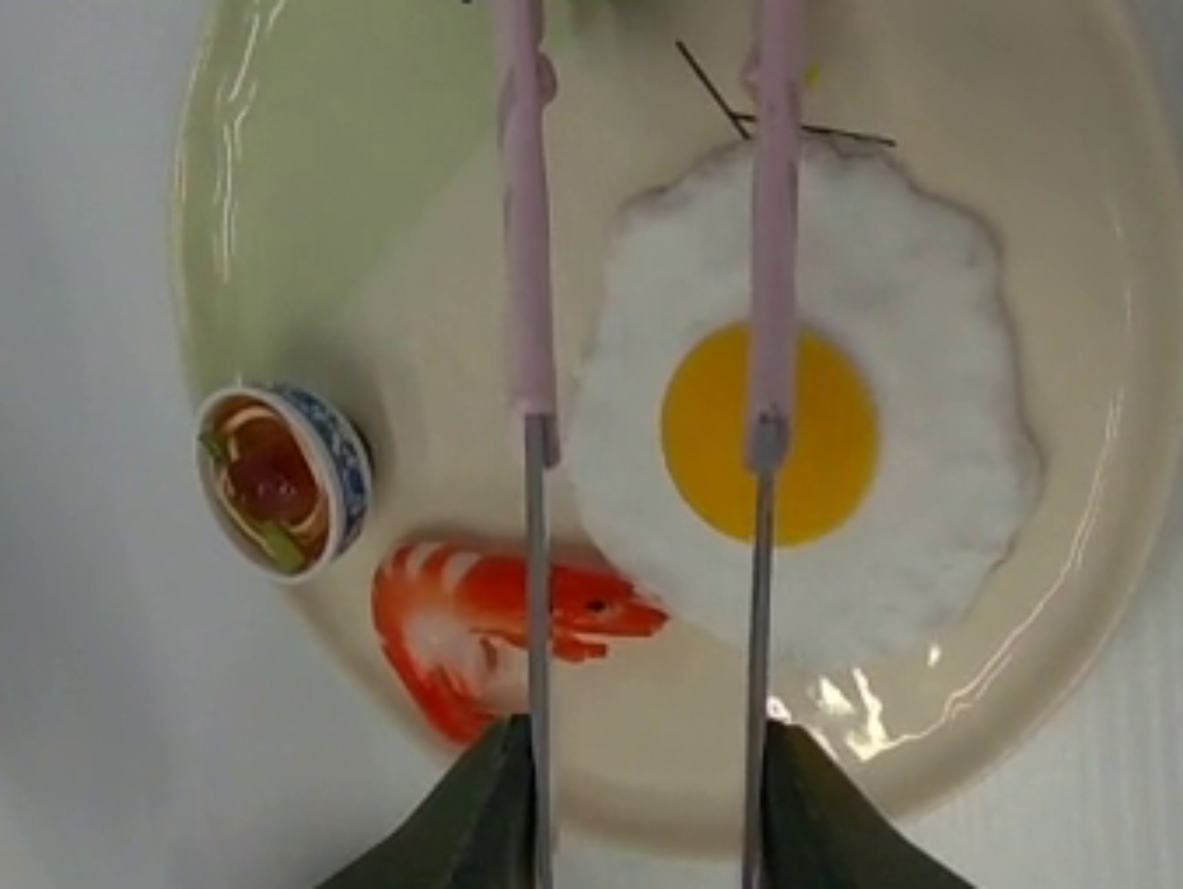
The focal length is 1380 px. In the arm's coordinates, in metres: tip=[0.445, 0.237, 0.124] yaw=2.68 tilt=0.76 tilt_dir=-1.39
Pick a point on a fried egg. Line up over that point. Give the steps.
Fried egg: at (911, 477)
Going straight down, the gripper lands at: (941, 547)
Offset right in the picture ≈ -0.005 m
Offset up in the picture ≈ 0.012 m
Picture right, in the arm's axes = (cos(yaw), sin(yaw)) = (cos(2.68), sin(2.68)) = (-0.895, 0.445)
Picture up, in the arm's axes = (-sin(yaw), cos(yaw)) = (-0.445, -0.895)
Move = offset right × picture right + offset up × picture up = -0.005 × (-0.895, 0.445) + 0.012 × (-0.445, -0.895) = (-0.001, -0.013) m
Goal = tip + move = (0.445, 0.237) + (-0.001, -0.013) = (0.444, 0.224) m
Length of the move = √((-0.001)² + (-0.013)²) = 0.013 m
Lined up already (within 0.02 m)? 0.013 < 0.02, so yes
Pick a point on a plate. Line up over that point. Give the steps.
Plate: at (974, 29)
Going straight down, the gripper lands at: (941, 547)
Offset right in the picture ≈ 0.001 m
Offset up in the picture ≈ 0.082 m
Picture right, in the arm's axes = (cos(yaw), sin(yaw)) = (cos(2.68), sin(2.68)) = (-0.895, 0.445)
Picture up, in the arm's axes = (-sin(yaw), cos(yaw)) = (-0.445, -0.895)
Move = offset right × picture right + offset up × picture up = 0.001 × (-0.895, 0.445) + 0.082 × (-0.445, -0.895) = (-0.037, -0.073) m
Goal = tip + move = (0.445, 0.237) + (-0.037, -0.073) = (0.408, 0.164) m
Length of the move = √((-0.037)² + (-0.073)²) = 0.082 m
Lined up already (within 0.02 m)? 0.082 ≥ 0.02, so no
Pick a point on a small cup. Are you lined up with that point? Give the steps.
Small cup: at (281, 449)
Going straight down, the gripper lands at: (941, 547)
Offset right in the picture ≈ -0.131 m
Offset up in the picture ≈ 0.008 m
Picture right, in the arm's axes = (cos(yaw), sin(yaw)) = (cos(2.68), sin(2.68)) = (-0.895, 0.445)
Picture up, in the arm's axes = (-sin(yaw), cos(yaw)) = (-0.445, -0.895)
Move = offset right × picture right + offset up × picture up = -0.131 × (-0.895, 0.445) + 0.008 × (-0.445, -0.895) = (0.114, -0.065) m
Goal = tip + move = (0.445, 0.237) + (0.114, -0.065) = (0.559, 0.172) m
Length of the move = √(0.114² + (-0.065)²) = 0.131 m
Lined up (within 0.02 m)? 0.131 ≥ 0.02, so no
